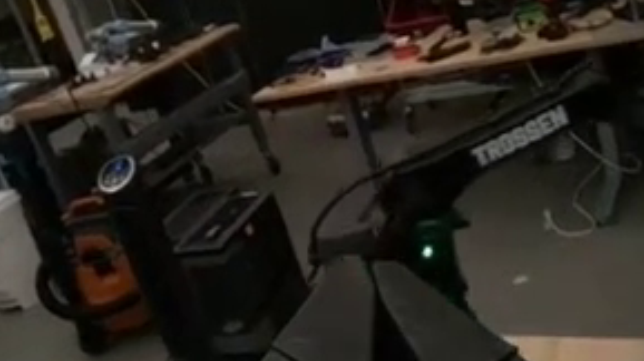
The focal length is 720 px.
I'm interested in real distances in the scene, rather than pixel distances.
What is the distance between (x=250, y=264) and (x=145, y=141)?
1.257 metres

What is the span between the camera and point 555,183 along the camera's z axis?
3294mm

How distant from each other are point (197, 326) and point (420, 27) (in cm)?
197.5

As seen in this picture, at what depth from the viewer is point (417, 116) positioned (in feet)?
14.796

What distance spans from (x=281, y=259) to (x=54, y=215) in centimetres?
134.3

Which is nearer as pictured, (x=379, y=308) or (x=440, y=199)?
(x=379, y=308)

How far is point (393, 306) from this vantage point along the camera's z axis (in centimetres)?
8.9

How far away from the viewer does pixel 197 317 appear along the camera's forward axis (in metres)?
2.251

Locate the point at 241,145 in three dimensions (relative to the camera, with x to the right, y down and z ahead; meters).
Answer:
(-0.558, -0.241, 4.999)

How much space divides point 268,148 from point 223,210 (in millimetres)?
1817

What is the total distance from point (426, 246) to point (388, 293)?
0.588 meters

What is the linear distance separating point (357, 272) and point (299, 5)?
182.21 inches

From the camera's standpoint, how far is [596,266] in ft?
8.599

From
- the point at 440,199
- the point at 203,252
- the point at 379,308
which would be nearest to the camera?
the point at 379,308

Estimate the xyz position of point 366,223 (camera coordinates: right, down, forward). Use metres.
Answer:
(0.043, 0.042, 0.698)

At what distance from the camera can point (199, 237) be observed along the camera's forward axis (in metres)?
2.668

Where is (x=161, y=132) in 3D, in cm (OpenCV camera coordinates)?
(-81.6, -24.4, 365.2)

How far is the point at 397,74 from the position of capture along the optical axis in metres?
2.950

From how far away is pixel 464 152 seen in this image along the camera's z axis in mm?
654

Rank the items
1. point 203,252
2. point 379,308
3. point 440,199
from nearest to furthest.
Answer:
point 379,308 < point 440,199 < point 203,252

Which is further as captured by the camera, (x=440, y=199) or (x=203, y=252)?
(x=203, y=252)

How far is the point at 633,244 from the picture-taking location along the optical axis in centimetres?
268.4
